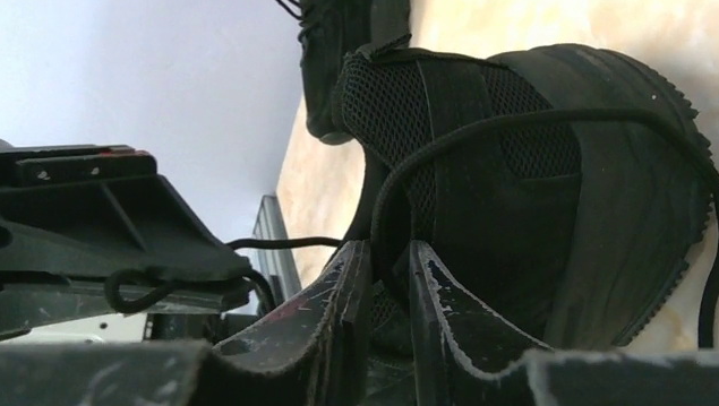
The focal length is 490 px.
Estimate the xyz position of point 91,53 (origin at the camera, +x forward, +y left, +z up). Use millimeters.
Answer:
(688, 365, 204)

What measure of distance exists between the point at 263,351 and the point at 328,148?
1.607 feet

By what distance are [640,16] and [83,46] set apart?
27.87 inches

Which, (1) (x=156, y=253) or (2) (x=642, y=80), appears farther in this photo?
(1) (x=156, y=253)

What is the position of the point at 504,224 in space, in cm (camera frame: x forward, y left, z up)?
(13.4, -4.0, -0.6)

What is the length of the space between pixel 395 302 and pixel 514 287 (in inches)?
1.36

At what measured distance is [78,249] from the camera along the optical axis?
6.73 inches

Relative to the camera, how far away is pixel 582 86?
14.1cm

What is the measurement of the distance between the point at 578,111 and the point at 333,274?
8.4 centimetres

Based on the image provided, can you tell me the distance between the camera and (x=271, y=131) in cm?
80.4

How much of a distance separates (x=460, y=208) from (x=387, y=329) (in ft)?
0.142

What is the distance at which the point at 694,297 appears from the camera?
151 millimetres

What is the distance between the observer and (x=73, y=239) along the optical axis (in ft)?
0.615

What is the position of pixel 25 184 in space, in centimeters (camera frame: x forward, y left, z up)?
(19.4, 12.5, 0.7)

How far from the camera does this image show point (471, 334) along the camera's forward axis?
3.09 inches

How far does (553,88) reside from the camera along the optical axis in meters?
0.140

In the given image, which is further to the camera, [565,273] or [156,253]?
[156,253]

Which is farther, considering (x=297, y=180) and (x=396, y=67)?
(x=297, y=180)

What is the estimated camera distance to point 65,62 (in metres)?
0.686

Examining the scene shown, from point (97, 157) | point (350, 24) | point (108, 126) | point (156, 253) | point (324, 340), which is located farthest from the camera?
point (108, 126)

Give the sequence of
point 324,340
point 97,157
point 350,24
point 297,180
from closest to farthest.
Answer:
point 324,340 < point 97,157 < point 350,24 < point 297,180

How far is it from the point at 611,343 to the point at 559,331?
0.032 m

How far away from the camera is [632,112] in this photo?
0.133 metres
